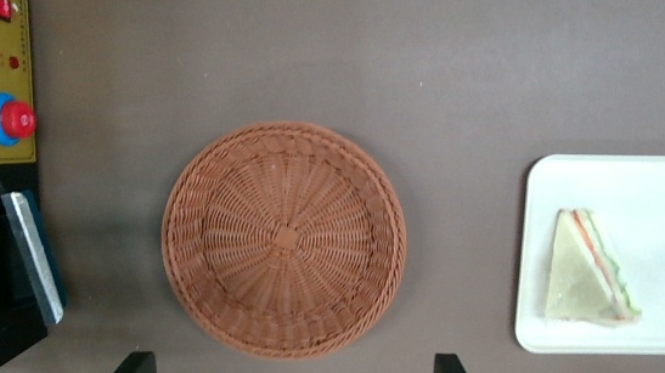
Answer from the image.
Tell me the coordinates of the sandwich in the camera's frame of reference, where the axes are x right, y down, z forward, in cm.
[33.8, 10.5, 62.2]

